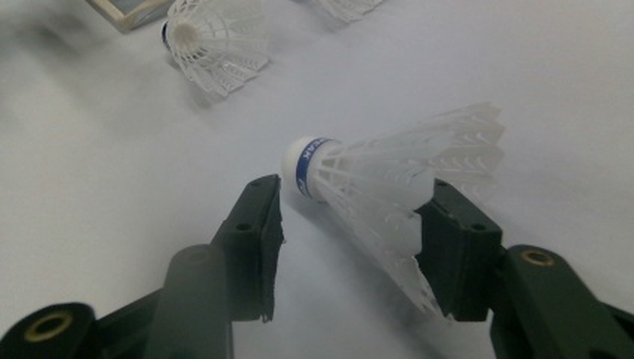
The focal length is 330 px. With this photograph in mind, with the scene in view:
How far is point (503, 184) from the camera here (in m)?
0.13

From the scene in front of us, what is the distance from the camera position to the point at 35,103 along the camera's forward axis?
0.23 meters

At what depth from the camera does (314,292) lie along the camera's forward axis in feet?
0.40

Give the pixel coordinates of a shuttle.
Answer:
(389, 187)

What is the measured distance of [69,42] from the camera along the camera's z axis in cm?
27.7

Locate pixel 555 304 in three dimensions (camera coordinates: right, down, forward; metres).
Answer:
(0.040, 0.021, 0.054)

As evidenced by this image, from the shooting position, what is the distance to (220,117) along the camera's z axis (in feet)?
0.62

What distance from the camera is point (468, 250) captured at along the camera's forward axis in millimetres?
68

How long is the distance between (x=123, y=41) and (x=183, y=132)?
0.468 ft

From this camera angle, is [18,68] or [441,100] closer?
[441,100]

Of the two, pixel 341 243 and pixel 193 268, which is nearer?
pixel 193 268

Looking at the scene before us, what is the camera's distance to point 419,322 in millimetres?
108

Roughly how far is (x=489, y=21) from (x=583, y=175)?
120 millimetres

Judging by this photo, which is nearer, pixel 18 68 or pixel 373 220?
pixel 373 220

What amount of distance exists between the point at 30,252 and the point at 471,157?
0.673 ft

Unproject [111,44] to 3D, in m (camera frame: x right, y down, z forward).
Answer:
(-0.168, -0.110, 0.264)

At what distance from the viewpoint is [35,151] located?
0.651 ft

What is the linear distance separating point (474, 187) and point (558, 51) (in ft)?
0.37
